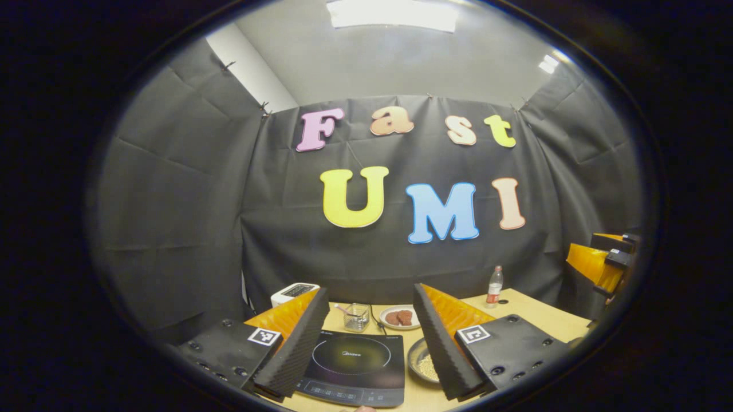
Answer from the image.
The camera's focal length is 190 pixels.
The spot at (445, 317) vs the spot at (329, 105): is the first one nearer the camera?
Yes
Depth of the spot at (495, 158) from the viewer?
84.1 centimeters
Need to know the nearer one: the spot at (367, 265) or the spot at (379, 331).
The spot at (379, 331)
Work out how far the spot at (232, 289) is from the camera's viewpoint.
68.7 centimeters
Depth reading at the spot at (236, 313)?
63.3 centimeters
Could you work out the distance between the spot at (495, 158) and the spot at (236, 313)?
175.7 centimeters
